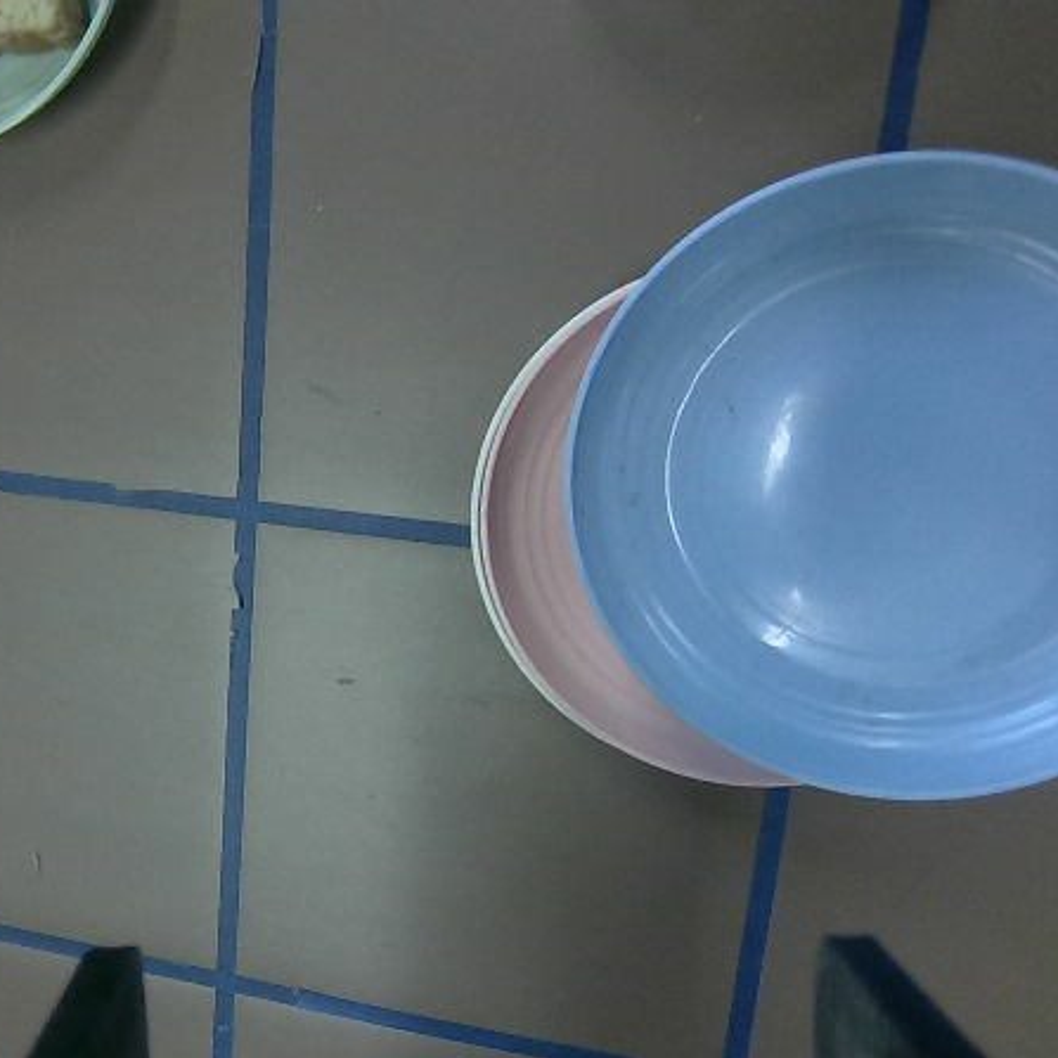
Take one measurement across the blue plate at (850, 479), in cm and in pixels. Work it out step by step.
Physical size ~ 19.9 cm
Edges: (853, 162), (853, 791)
Apparent size = 791 - 162 = 629 px
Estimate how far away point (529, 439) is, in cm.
43.6
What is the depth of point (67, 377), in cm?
49.8
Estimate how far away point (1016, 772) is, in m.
0.34
